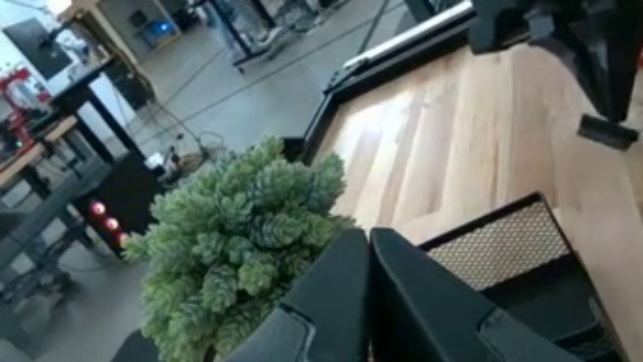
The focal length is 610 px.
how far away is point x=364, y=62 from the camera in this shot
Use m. Around 0.85 m.
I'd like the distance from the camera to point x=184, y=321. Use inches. Around 13 in.
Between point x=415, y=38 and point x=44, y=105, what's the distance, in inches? Around 134 in.
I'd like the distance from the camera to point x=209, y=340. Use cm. Around 34 cm.
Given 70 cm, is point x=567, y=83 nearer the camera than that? Yes.
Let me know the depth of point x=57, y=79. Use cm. Around 385 cm.
